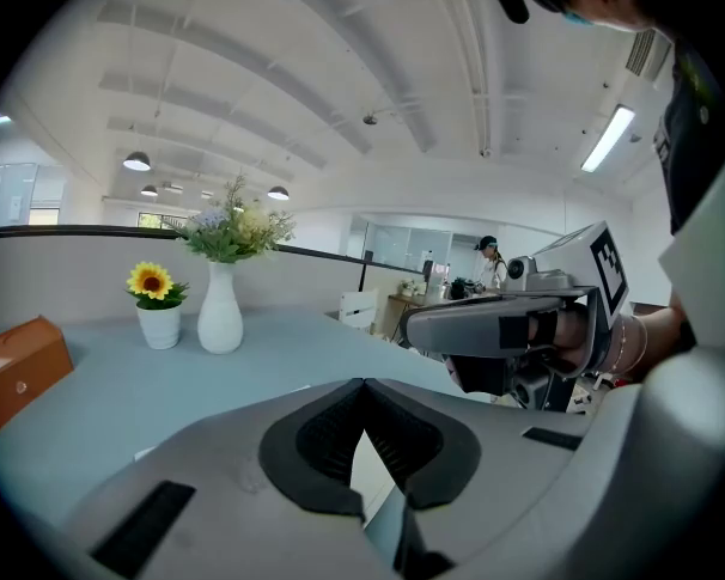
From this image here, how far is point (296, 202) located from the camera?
504.5 cm

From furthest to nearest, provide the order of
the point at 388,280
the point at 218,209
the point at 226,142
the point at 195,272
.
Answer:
the point at 226,142 → the point at 388,280 → the point at 195,272 → the point at 218,209

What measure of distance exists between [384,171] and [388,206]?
87.8 cm

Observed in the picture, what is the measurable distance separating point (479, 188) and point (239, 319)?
388.3cm

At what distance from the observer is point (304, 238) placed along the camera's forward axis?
4938 mm

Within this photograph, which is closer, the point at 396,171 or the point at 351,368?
the point at 351,368

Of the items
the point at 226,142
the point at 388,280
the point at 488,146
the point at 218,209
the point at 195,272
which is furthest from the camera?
the point at 226,142

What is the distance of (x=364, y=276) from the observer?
1289 millimetres

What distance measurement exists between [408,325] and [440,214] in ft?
11.98

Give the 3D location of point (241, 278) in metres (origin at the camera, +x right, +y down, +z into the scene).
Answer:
(-0.441, -0.044, 0.583)

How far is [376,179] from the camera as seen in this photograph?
3.75m

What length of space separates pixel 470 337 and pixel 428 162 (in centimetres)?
426.9

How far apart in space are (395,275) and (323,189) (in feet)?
13.12

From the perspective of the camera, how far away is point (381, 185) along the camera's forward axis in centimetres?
370.4

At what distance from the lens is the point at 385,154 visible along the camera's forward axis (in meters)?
3.59

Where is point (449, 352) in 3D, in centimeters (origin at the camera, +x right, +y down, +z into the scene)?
(5.3, 3.8, 10.0)

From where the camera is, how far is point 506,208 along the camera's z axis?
8.180ft

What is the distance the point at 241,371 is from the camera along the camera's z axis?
11.72 inches

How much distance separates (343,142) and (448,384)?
471.7 centimetres

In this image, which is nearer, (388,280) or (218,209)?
(218,209)

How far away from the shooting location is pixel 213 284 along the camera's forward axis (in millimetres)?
309

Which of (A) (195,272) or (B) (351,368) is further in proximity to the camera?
(A) (195,272)

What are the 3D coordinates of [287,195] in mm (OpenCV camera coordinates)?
(-1775, -2264, 3842)
